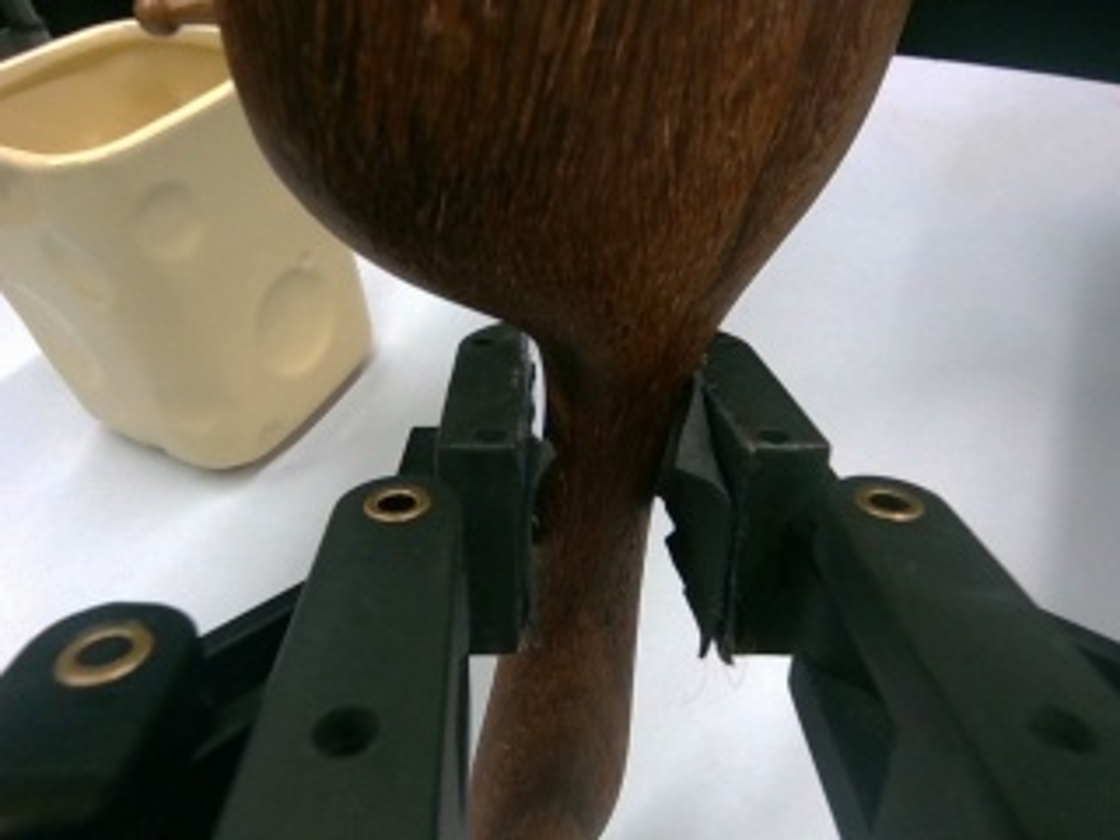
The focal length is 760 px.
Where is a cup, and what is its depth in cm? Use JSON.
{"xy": [138, 246], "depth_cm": 18.2}
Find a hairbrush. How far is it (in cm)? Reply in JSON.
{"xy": [575, 194], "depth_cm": 7.1}
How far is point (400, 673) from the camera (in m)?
0.055
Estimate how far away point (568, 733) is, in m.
0.098
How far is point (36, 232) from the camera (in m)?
0.184
